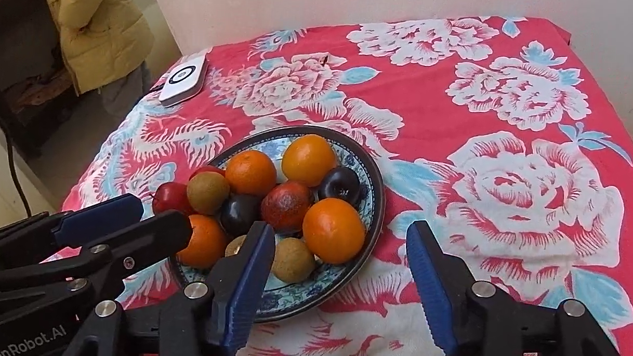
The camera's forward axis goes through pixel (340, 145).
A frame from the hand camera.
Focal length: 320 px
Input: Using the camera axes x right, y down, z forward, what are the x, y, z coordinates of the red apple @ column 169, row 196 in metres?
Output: (-0.110, 0.032, 0.181)
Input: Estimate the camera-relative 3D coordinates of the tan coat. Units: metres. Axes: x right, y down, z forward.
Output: (-0.662, -0.312, 0.675)
